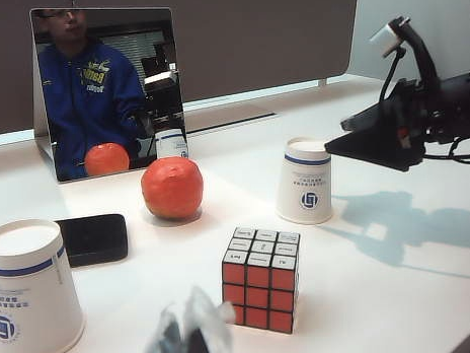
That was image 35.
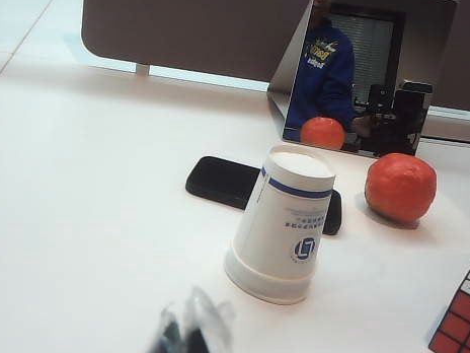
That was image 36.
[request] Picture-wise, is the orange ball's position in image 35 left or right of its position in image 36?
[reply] left
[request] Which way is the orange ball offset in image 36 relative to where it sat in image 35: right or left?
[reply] right
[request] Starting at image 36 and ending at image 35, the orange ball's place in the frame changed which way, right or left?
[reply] left
